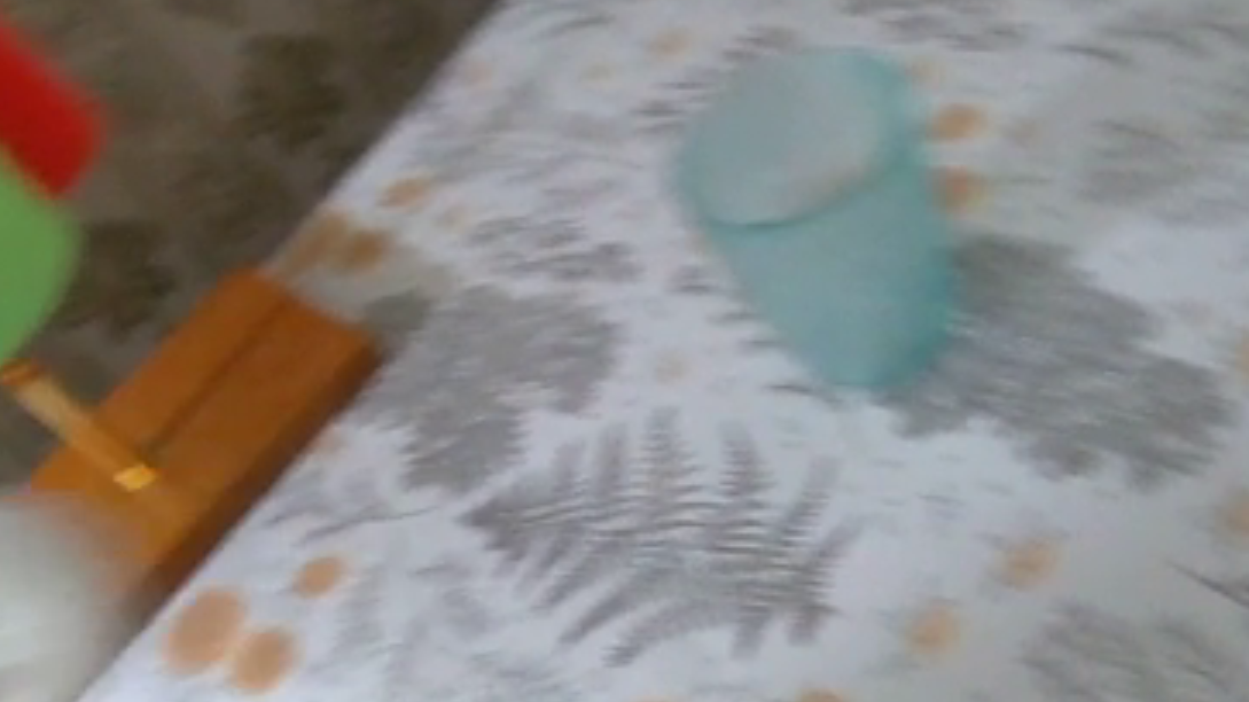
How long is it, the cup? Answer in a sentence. The true length of the cup, not its pixel size, is 112 mm.
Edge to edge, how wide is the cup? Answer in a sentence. The estimated width of the cup is 70 mm.
